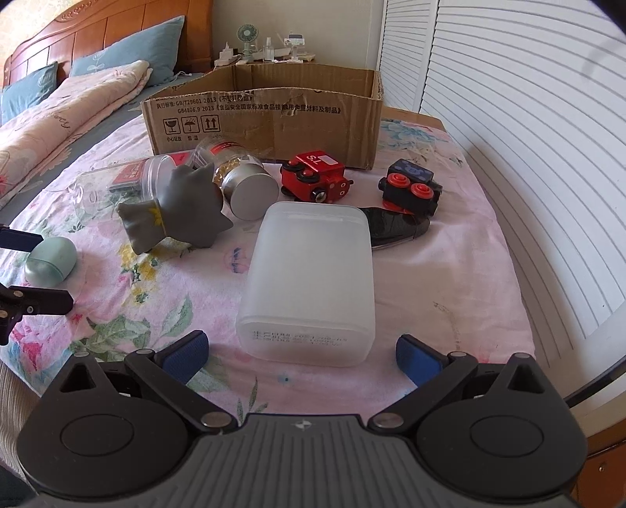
### Can I get the width of the frosted white plastic container at <307, 300>? (in centimetres)
around 6.0 centimetres

### Identify the one closer to the camera: the red toy train at <312, 177> or the frosted white plastic container at <307, 300>.
the frosted white plastic container

